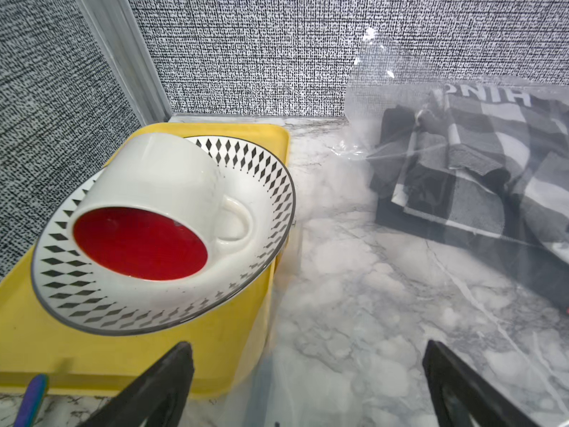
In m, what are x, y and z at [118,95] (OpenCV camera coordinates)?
(-0.244, -0.164, 0.381)

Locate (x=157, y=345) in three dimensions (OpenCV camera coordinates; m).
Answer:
(-0.089, 0.088, 0.176)

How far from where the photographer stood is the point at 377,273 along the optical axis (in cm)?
20.2

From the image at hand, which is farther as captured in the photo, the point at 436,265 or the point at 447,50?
the point at 447,50

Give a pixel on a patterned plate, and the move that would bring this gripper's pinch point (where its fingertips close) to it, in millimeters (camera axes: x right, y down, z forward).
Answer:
(259, 178), offset (-34, -87, 163)

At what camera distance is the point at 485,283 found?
0.616 feet

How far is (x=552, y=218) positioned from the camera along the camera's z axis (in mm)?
165

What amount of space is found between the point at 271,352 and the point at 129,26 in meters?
0.453

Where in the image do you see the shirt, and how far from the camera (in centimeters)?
[510,178], 18.2 centimeters

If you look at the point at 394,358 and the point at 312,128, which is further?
the point at 312,128

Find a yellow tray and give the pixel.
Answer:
[11,340]

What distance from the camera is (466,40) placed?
13.10 inches

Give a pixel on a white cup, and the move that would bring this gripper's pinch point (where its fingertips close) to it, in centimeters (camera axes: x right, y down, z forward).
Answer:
(163, 185), offset (-8.6, -6.9, 6.8)

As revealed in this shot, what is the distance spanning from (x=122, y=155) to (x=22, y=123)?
0.191 meters

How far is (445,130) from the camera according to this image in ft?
0.719

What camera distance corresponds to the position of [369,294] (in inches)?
7.52

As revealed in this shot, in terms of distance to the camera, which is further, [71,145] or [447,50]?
[447,50]

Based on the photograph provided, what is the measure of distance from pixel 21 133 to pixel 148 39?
0.216 metres

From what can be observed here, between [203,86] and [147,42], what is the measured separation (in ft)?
0.302

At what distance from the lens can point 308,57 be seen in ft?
1.213

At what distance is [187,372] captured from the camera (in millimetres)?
93
